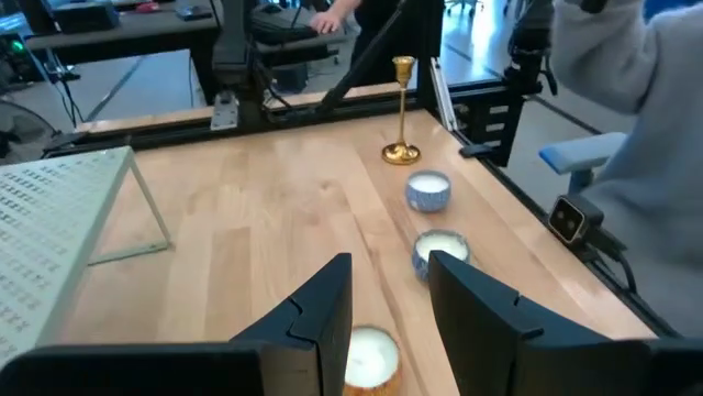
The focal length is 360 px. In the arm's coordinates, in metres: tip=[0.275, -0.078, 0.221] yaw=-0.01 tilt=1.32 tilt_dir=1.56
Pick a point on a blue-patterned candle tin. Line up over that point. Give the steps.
Blue-patterned candle tin: at (428, 186)
Going straight down, the gripper lands: below the picture
Offset right in the picture ≈ 0.085 m
Offset up in the picture ≈ 0.328 m
Picture right, in the arm's axes = (cos(yaw), sin(yaw)) = (cos(-0.01), sin(-0.01)) = (1.000, -0.010)
Picture up, in the arm's axes = (-sin(yaw), cos(yaw)) = (0.010, 1.000)
Move = offset right × picture right + offset up × picture up = 0.085 × (1.000, -0.010) + 0.328 × (0.010, 1.000) = (0.088, 0.327) m
Goal = tip + move = (0.275, -0.078) + (0.088, 0.327) = (0.363, 0.249) m
Length of the move = √(0.088² + 0.327²) = 0.339 m
Lined up to begin with (within 0.02 m)? 0.339 ≥ 0.02, so no
